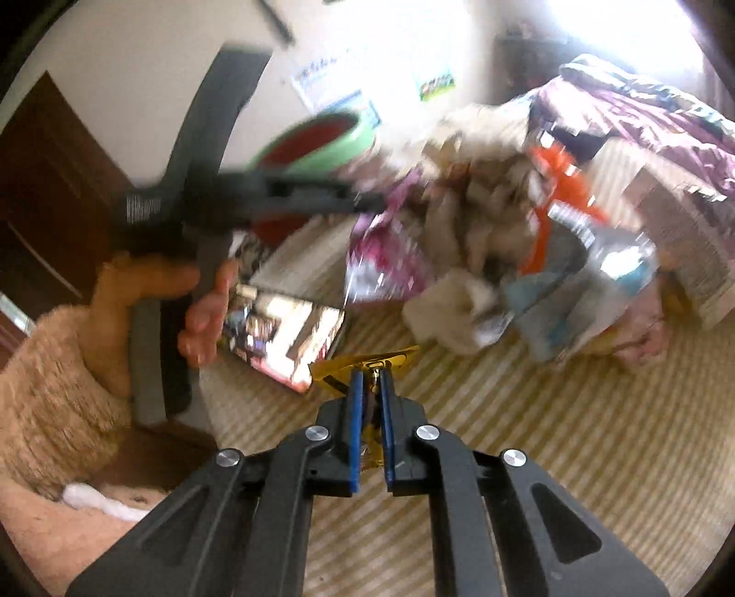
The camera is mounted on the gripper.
Question: Give an estimate of the distance between the surface at (224, 267) and the surface at (381, 250).
Answer: Approximately 10.7 cm.

Question: Give an estimate of the distance between the surface at (481, 336) and the surface at (609, 271).
Answer: Approximately 7.3 cm.

Question: Give an estimate of the distance between the surface at (417, 368) and the surface at (281, 175).
Answer: Approximately 12.9 cm.

Question: The surface at (222, 427) or the surface at (281, 175): which one is farther away from the camera?
Answer: The surface at (222, 427).

